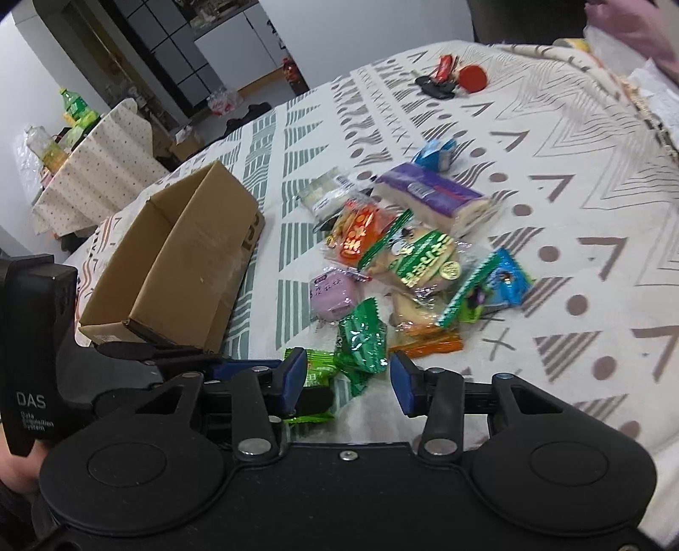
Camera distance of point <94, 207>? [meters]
0.792 m.
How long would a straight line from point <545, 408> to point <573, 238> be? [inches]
7.6 in.
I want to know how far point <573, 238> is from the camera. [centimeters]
20.0 cm.
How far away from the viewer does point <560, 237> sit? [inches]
8.1 in.
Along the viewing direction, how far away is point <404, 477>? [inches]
1.9 in.
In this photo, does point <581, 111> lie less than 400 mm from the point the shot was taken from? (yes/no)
Yes.
